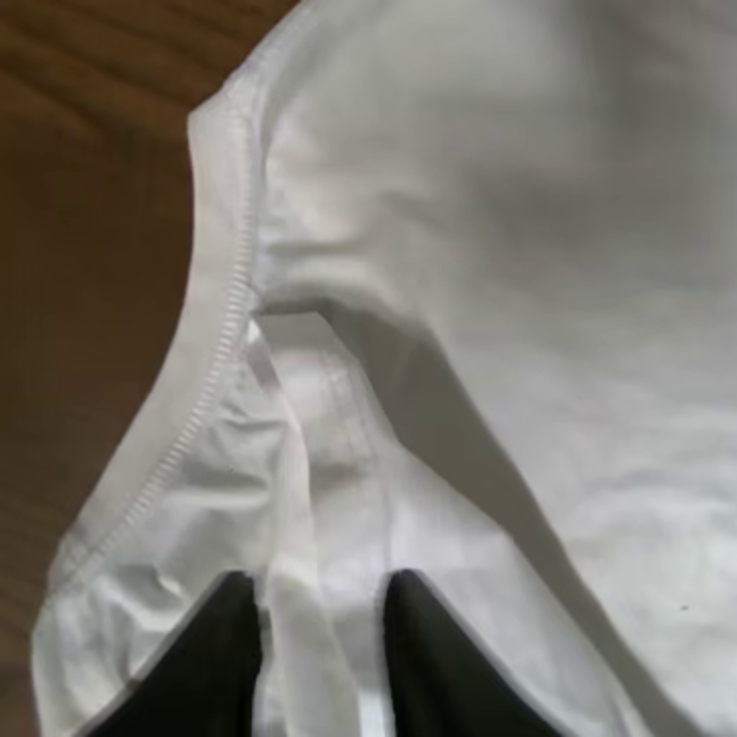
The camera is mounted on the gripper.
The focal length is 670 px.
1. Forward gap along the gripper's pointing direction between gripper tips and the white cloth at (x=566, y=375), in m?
Looks like 0.125 m.
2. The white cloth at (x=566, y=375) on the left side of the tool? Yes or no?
No
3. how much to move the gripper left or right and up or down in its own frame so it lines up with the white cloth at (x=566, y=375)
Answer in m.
The gripper should go 0.081 m right and 0.026 m down.
